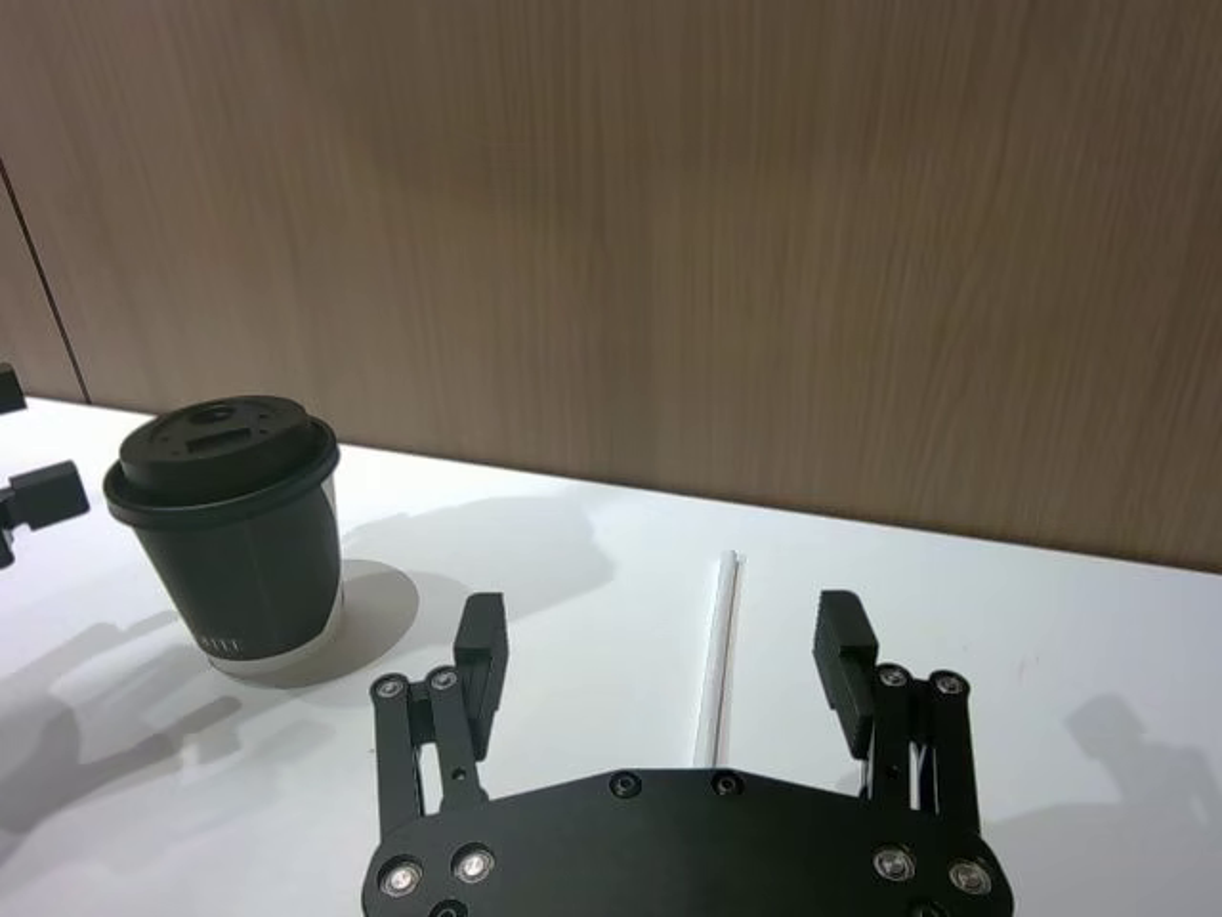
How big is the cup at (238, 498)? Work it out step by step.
Real span ≈ 12.1 cm
Opposite edges: (180, 409), (329, 636)
Span in pixels = √((329 − 180)² + (636 − 409)²) = 272 px
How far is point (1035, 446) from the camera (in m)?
0.393
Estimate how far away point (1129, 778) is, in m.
0.287
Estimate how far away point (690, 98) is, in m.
0.373
